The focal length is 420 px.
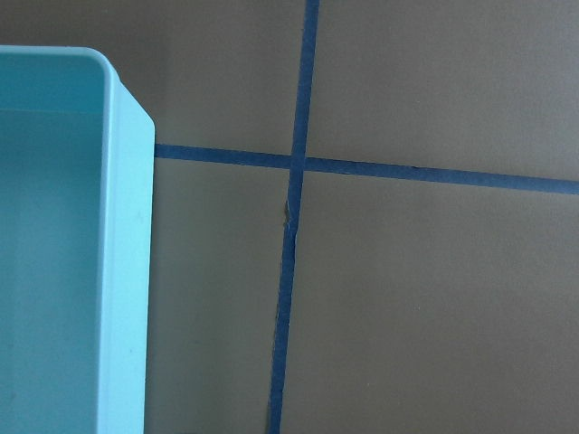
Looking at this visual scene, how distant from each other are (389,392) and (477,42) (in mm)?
272

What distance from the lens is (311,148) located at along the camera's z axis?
0.313m

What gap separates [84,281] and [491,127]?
325mm

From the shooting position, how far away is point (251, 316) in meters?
0.313

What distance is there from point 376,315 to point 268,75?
19.7 cm

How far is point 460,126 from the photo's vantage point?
315 mm

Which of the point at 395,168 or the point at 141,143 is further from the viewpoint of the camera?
the point at 395,168

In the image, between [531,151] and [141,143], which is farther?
[531,151]

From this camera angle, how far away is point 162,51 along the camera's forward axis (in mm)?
309

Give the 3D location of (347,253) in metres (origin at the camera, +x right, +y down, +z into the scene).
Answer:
(0.043, 0.029, 0.314)

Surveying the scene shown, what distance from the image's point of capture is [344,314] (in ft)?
1.033

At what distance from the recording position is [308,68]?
0.312m

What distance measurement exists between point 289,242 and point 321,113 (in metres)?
0.100

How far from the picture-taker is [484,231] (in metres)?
0.317

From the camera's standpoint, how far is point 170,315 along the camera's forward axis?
311 millimetres

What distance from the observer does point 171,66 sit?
30.9 cm

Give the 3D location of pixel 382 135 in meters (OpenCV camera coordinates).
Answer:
(0.069, -0.060, 0.314)

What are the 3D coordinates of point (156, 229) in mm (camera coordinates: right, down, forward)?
(-100, 10, 310)

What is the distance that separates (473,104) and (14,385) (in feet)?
1.316

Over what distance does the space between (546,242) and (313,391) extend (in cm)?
21.0

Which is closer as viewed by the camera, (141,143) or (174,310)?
(141,143)
